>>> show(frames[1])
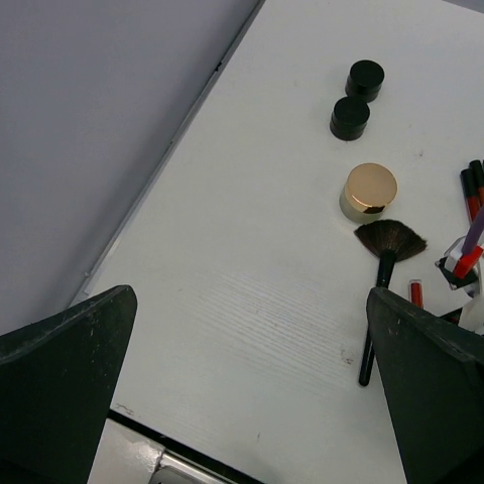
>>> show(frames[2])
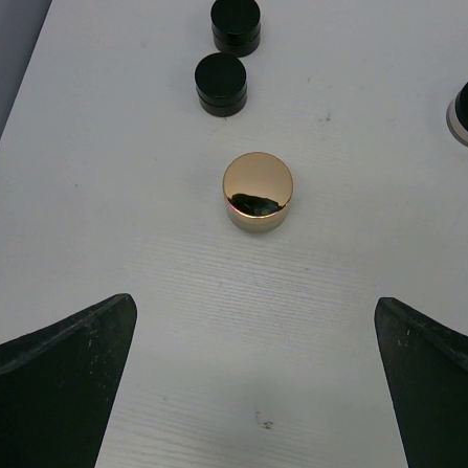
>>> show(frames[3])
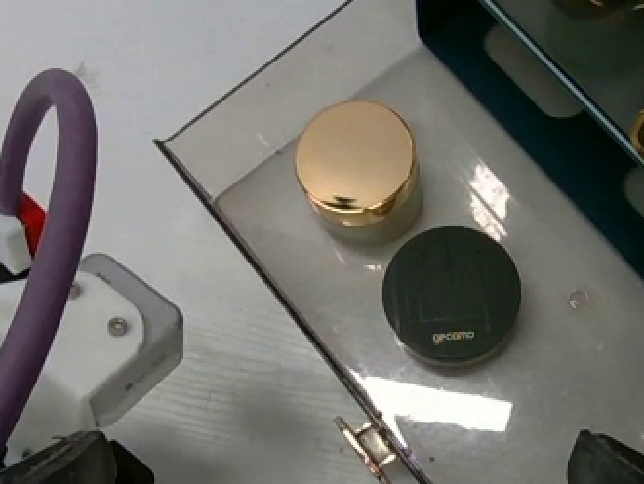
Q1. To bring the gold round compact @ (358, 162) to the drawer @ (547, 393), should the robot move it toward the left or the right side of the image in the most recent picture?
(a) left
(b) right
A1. b

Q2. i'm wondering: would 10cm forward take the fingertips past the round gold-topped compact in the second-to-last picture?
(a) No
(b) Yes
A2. a

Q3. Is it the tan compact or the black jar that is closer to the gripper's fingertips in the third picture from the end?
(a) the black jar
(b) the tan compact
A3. b

